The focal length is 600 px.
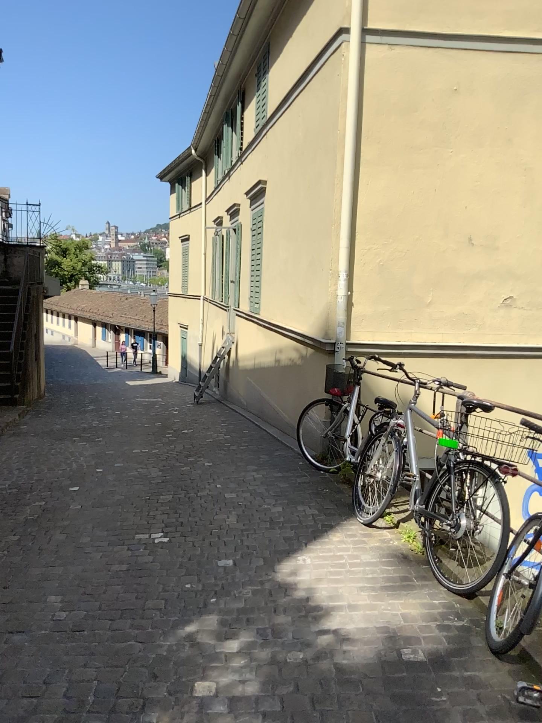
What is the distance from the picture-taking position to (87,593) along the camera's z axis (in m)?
3.19

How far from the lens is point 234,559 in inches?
142

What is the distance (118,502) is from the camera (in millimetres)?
4707

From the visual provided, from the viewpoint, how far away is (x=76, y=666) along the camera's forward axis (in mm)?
2531

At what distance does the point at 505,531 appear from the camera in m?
2.98

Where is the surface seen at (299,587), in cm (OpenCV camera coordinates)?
(15, 123, 323)

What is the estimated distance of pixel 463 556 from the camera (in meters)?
3.52

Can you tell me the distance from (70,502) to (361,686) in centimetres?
302

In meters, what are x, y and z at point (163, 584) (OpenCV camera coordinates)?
(-0.59, 1.23, 3.27)

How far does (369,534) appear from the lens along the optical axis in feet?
13.1

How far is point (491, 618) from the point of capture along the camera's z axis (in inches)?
110

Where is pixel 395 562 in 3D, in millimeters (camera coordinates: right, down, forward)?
(727, 1197, 3553)

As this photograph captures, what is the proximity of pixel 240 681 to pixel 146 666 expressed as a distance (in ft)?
1.35

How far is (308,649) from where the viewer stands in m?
2.62
